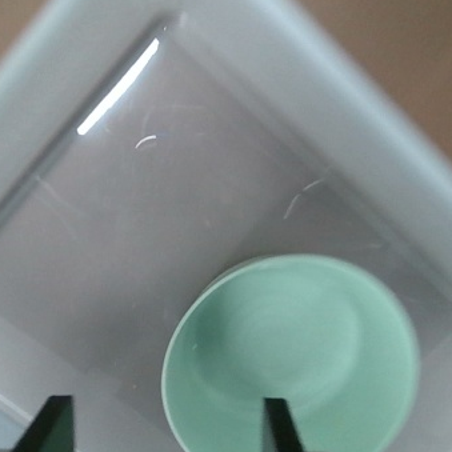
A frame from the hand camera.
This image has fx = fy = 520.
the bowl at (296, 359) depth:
278 mm
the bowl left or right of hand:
Right
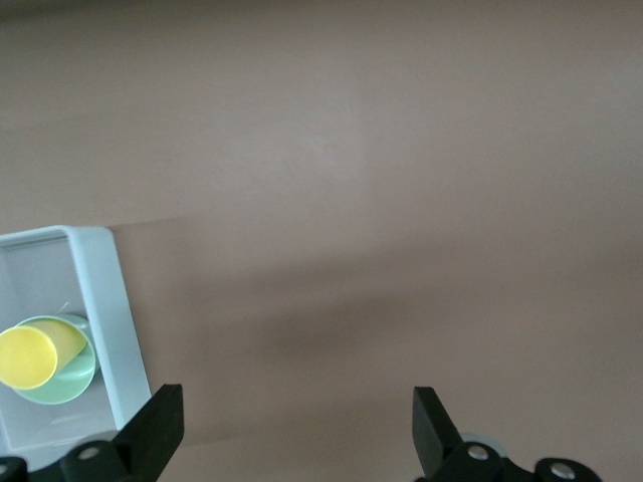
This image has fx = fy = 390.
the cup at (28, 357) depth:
446 mm
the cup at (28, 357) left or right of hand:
Left
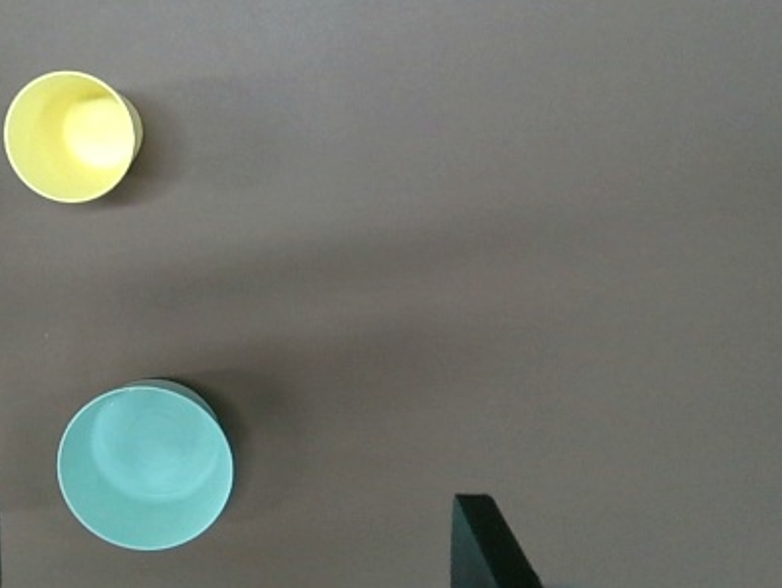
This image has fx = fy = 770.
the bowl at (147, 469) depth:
554 mm
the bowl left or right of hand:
Left
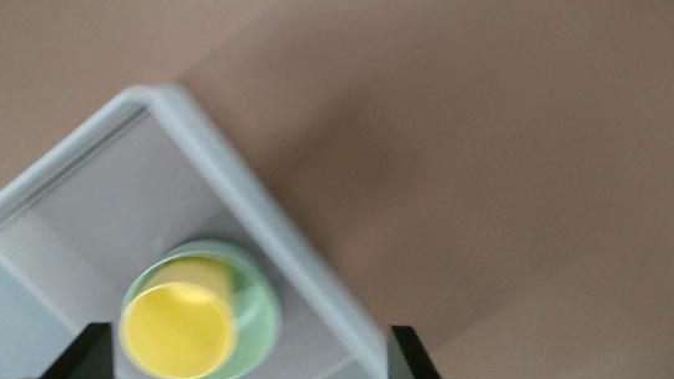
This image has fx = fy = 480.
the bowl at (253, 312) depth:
371 mm
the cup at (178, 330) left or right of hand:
Left
